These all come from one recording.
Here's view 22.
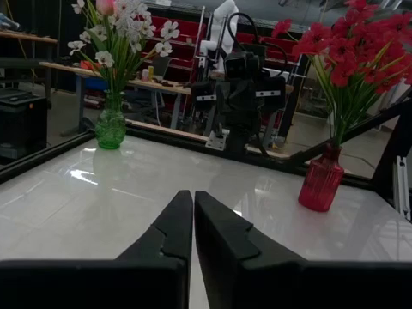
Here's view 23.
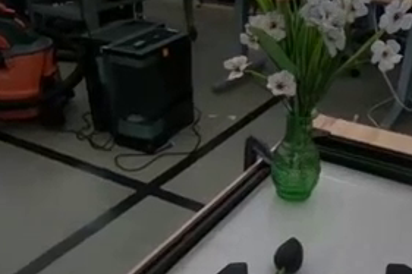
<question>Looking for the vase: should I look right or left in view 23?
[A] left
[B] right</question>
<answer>B</answer>
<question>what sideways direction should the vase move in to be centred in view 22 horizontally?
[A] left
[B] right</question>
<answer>A</answer>
